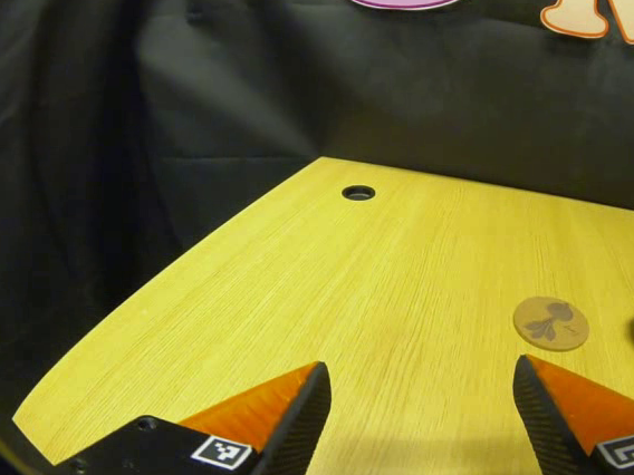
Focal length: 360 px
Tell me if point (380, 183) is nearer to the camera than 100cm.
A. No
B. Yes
B. Yes
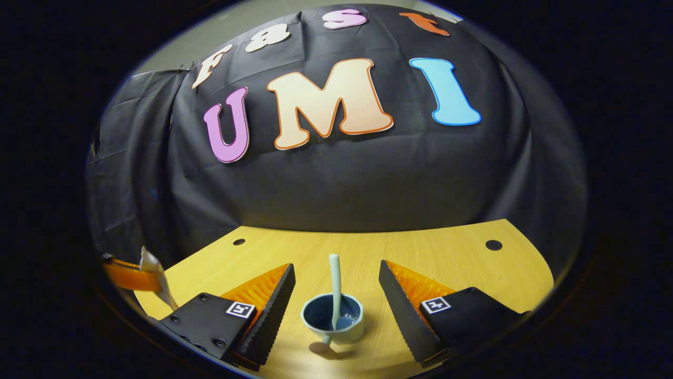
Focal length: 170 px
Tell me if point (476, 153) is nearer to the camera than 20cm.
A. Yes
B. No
B. No
